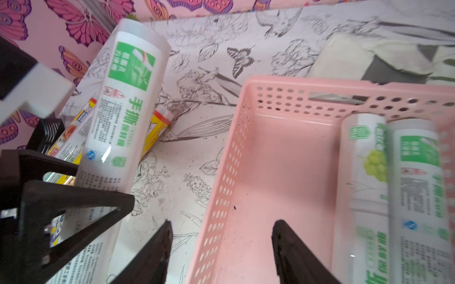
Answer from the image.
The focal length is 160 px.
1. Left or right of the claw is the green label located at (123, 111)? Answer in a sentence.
With the gripper as reference, the green label located at (123, 111) sits to the left.
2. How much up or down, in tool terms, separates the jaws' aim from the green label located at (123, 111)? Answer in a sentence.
To line the gripper up with the green label located at (123, 111) in its own frame, it must move 4.7 cm up.
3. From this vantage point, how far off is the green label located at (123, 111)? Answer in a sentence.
The green label located at (123, 111) sits 13.5 cm from the camera.
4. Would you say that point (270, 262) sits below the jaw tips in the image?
Yes.
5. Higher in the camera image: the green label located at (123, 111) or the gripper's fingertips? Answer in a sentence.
The green label located at (123, 111) is higher in the camera image.
